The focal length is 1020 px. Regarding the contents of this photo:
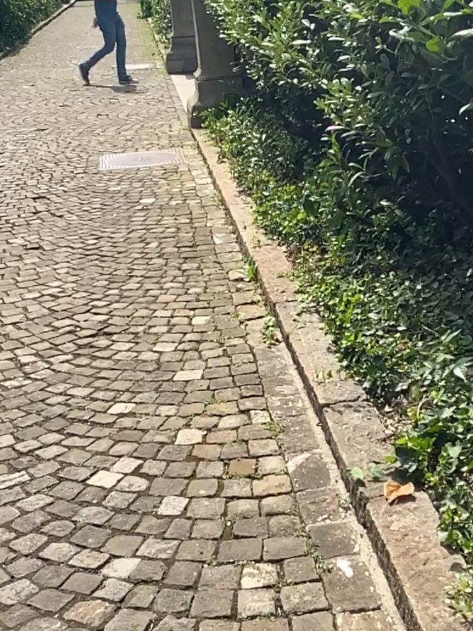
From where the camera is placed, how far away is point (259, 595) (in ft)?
7.76

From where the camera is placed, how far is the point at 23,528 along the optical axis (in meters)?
2.74

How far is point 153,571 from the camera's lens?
251cm

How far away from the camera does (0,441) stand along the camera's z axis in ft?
10.6
